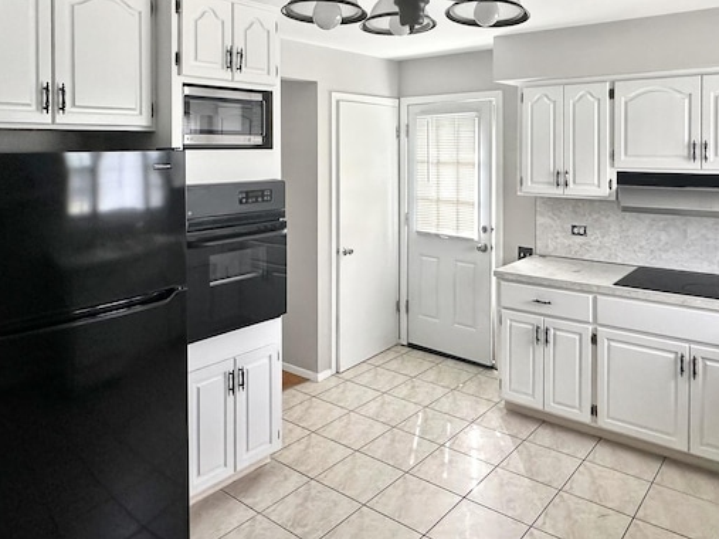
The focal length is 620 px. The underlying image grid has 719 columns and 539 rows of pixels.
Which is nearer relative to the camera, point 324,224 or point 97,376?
point 97,376

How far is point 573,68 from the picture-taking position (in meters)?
3.49

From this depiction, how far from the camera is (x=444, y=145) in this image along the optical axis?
4.66 meters

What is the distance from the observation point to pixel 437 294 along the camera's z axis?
487cm

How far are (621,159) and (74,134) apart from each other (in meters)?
2.84

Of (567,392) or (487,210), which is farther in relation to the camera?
(487,210)

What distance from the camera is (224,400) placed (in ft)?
9.64

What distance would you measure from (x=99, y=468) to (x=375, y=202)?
2.99 m

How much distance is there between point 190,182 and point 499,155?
2.41 metres

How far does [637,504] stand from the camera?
9.33ft

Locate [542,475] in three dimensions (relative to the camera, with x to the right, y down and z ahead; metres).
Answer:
(0.93, 1.04, 3.11)

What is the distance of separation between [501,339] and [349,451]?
3.72ft

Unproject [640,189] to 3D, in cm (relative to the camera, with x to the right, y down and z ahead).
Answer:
(156, -45, 335)

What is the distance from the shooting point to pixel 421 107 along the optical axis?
188 inches

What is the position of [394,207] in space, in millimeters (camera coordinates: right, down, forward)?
(288, -500, 4959)

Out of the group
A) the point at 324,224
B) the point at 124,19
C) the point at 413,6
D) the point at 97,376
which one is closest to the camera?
the point at 413,6

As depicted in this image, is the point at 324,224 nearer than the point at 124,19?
No

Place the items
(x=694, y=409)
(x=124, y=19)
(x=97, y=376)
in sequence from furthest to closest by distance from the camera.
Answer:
(x=694, y=409), (x=124, y=19), (x=97, y=376)

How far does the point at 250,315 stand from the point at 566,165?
80.6 inches

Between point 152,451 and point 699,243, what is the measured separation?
3.07 metres

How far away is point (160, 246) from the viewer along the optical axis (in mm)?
2353

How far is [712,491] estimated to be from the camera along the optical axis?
2930 mm

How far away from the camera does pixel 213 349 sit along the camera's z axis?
9.47 ft
